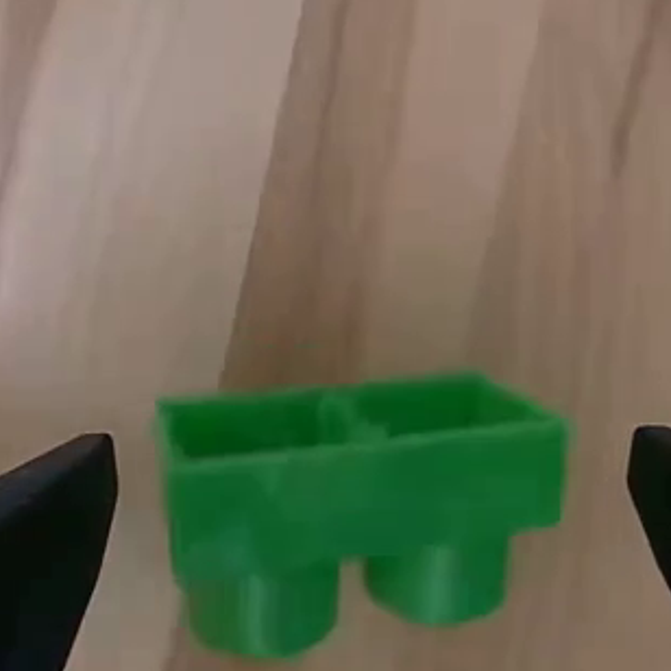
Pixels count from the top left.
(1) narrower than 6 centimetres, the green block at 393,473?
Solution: yes
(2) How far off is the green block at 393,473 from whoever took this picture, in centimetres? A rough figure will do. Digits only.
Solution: 11
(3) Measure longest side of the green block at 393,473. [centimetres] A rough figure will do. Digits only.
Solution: 6
